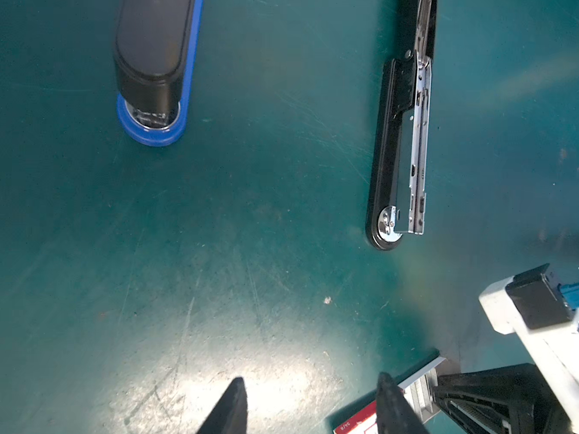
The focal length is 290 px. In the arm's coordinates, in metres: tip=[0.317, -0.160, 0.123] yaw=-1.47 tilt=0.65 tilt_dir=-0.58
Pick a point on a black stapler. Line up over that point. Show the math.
Black stapler: pixel (402, 139)
Spot straight below the gripper: (233, 297)
Gap right in the image ≈ 0.136 m
Gap up in the image ≈ 0.113 m
Image right, in the arm's axes = (cos(yaw), sin(yaw)) = (cos(-1.47), sin(-1.47)) = (0.101, -0.995)
Image up, in the arm's axes = (-sin(yaw), cos(yaw)) = (0.995, 0.101)
Move = gap right * image right + gap up * image up = 0.136 * (0.101, -0.995) + 0.113 * (0.995, 0.101) = (0.126, -0.124) m
Goal = tip + move = (0.317, -0.160) + (0.126, -0.124) = (0.443, -0.284) m
Distance to move = sqrt(0.126^2 + (-0.124)^2) = 0.177 m
Lined up before moving (within 0.02 m)? 0.177 >= 0.02, so no
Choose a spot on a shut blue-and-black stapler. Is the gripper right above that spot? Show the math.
Shut blue-and-black stapler: pixel (157, 40)
Spot straight below the gripper: (233, 297)
Gap right in the image ≈ -0.046 m
Gap up in the image ≈ 0.121 m
Image right, in the arm's axes = (cos(yaw), sin(yaw)) = (cos(-1.47), sin(-1.47)) = (0.101, -0.995)
Image up, in the arm's axes = (-sin(yaw), cos(yaw)) = (0.995, 0.101)
Move = gap right * image right + gap up * image up = -0.046 * (0.101, -0.995) + 0.121 * (0.995, 0.101) = (0.116, 0.058) m
Goal = tip + move = (0.317, -0.160) + (0.116, 0.058) = (0.433, -0.102) m
Distance to move = sqrt(0.116^2 + 0.058^2) = 0.130 m
Lined up (within 0.02 m)? 0.130 >= 0.02, so no
